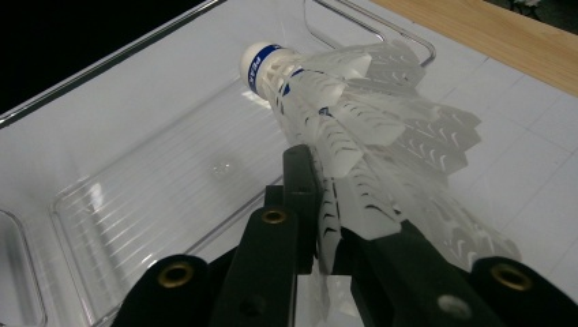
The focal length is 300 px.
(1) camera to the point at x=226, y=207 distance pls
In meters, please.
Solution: 0.217 m.
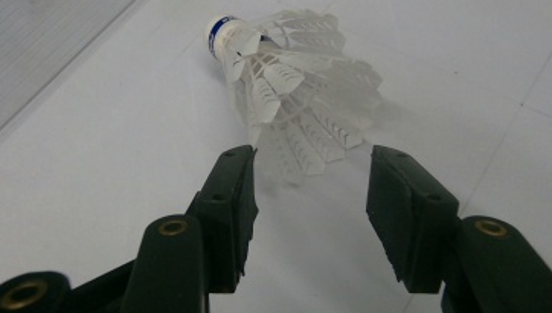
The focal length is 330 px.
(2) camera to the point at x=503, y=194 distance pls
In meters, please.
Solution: 0.144 m.
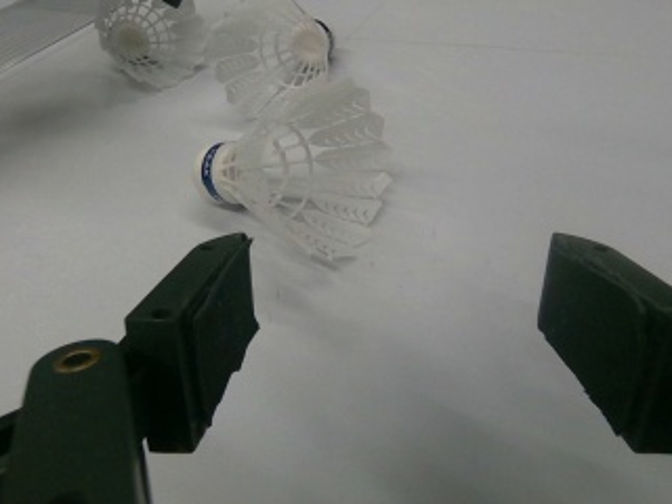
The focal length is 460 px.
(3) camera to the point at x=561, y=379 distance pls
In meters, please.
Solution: 0.125 m.
